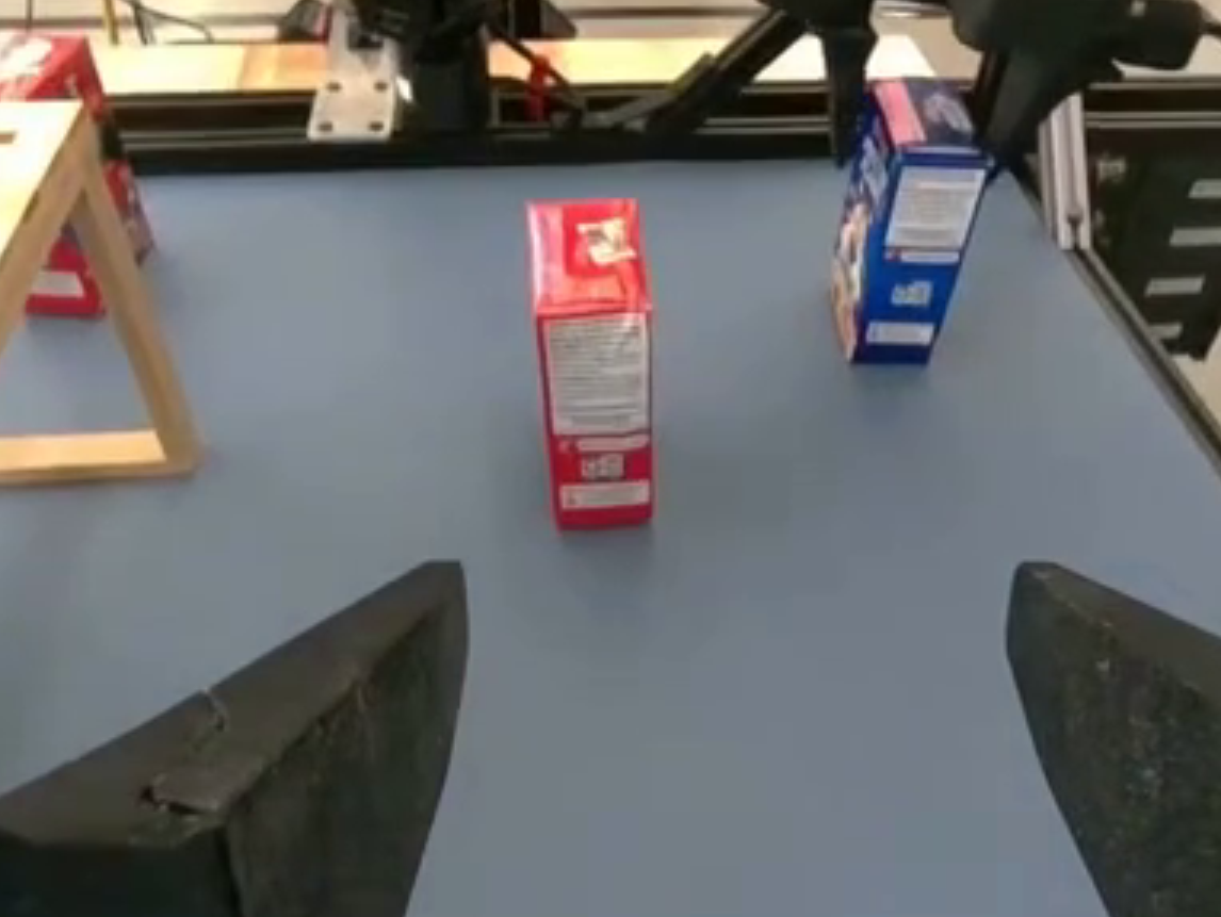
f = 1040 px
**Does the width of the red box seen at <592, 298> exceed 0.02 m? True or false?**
True.

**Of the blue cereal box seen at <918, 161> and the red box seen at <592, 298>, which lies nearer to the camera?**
The red box.

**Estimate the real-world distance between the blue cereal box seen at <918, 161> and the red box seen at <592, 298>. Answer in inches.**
6.9 in.

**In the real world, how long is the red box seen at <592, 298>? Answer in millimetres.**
132 mm.

